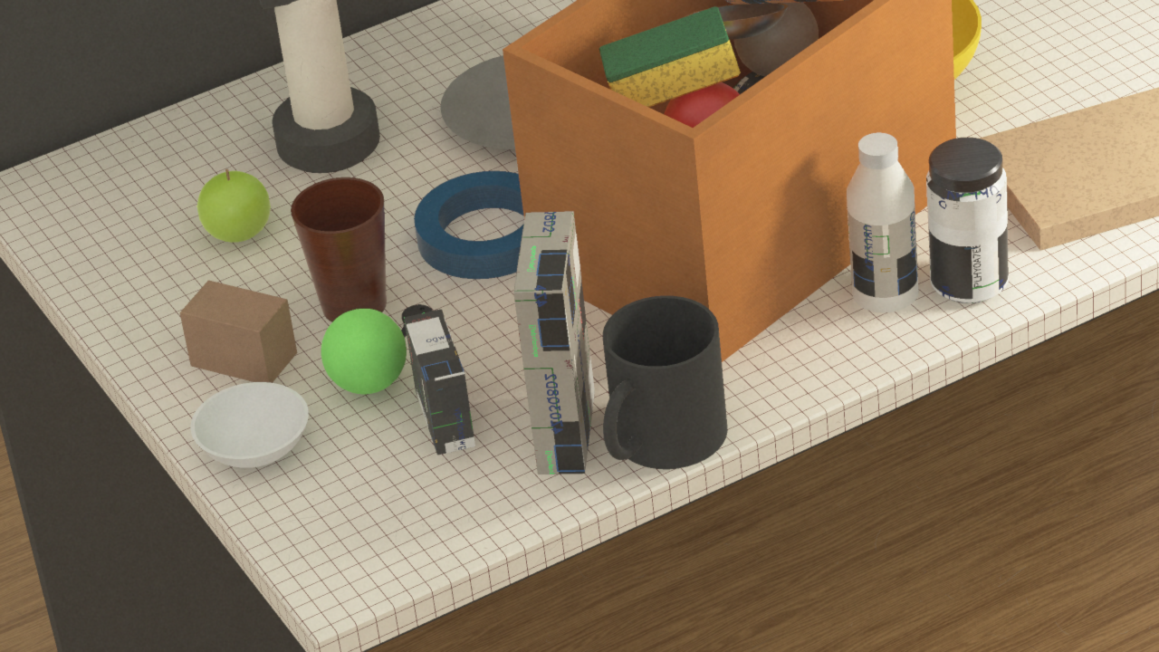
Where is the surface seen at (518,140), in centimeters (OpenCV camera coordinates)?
(-4.8, -14.6, 283.2)

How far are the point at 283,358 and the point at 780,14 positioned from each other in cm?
47.9

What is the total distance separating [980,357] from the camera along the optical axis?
2.807 meters

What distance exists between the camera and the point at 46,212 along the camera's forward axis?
119.99 inches

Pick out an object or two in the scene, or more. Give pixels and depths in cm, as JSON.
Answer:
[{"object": "mug", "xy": [664, 383], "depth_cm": 266.1}, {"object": "bottle", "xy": [882, 228], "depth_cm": 278.4}]

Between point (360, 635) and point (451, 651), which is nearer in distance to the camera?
point (360, 635)

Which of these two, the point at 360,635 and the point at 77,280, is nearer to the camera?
the point at 360,635

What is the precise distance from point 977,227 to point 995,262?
4.3cm

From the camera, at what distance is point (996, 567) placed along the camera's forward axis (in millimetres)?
3652

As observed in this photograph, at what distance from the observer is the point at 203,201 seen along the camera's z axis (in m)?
2.963

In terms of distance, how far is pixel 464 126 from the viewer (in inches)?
120.75

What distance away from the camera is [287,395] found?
109.72 inches

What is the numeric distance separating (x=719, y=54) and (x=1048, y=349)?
1.229 metres

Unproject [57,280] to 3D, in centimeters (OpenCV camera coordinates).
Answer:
(-43.1, -3.8, 297.1)

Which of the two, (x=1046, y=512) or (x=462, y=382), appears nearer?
(x=462, y=382)

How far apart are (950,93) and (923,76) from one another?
0.048 metres

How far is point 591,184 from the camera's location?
2.791m

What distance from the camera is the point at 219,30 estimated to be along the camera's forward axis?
3153 millimetres
